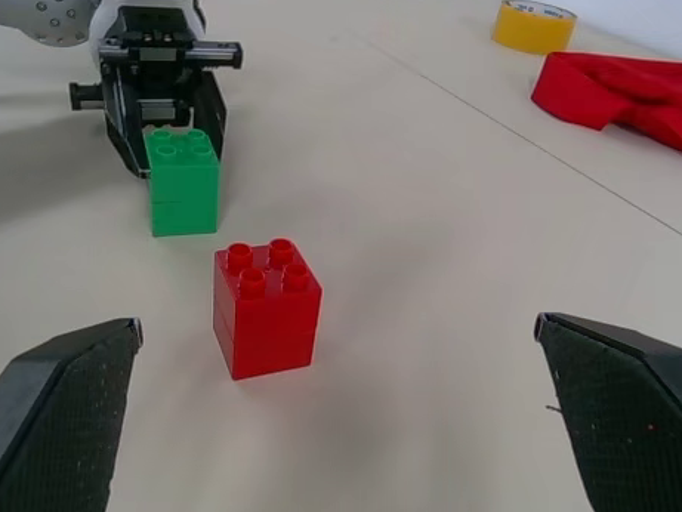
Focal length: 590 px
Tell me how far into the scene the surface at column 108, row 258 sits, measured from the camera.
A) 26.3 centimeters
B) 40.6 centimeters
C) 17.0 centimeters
A
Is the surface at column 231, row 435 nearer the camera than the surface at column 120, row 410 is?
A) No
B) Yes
A
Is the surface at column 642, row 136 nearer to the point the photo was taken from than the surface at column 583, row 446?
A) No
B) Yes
A
